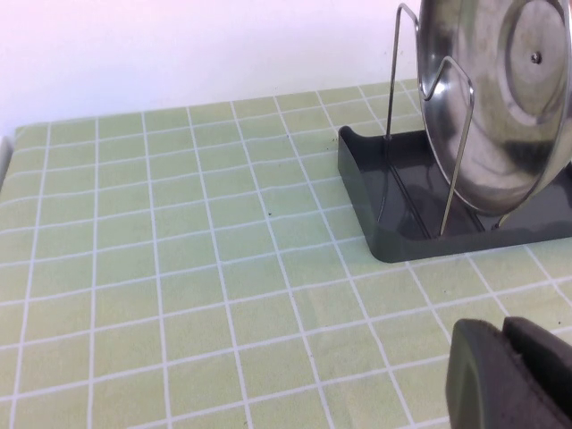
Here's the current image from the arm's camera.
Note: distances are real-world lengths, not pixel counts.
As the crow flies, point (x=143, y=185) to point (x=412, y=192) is 25 centimetres.
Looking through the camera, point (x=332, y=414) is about 34 centimetres away.
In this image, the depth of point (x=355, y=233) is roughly 45 centimetres.
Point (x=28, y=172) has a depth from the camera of 52 centimetres.
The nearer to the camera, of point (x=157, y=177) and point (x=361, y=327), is point (x=361, y=327).
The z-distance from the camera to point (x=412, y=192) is 50 centimetres.
